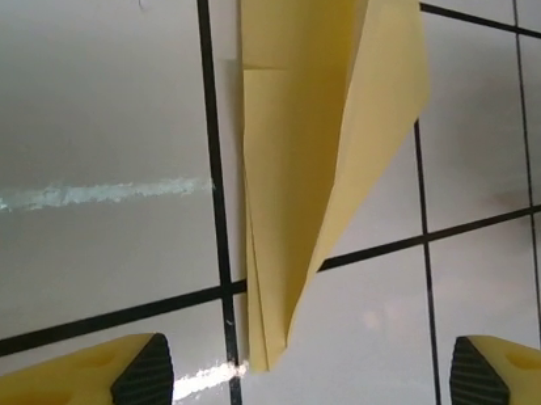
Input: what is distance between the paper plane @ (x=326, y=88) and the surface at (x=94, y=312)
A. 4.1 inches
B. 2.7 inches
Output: A
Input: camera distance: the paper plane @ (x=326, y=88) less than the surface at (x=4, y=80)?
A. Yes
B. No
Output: B
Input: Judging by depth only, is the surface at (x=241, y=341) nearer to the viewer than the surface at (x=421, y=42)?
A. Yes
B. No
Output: A
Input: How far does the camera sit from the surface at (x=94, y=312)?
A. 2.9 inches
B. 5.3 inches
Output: B
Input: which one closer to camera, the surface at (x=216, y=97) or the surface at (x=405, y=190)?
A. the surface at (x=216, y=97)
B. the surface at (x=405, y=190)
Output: A
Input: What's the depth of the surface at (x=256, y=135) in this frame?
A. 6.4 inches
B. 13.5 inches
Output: A
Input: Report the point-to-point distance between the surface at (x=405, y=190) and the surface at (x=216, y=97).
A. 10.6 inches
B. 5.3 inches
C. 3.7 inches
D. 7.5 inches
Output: C
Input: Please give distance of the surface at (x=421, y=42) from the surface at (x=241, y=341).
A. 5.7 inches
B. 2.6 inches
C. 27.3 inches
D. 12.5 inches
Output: A
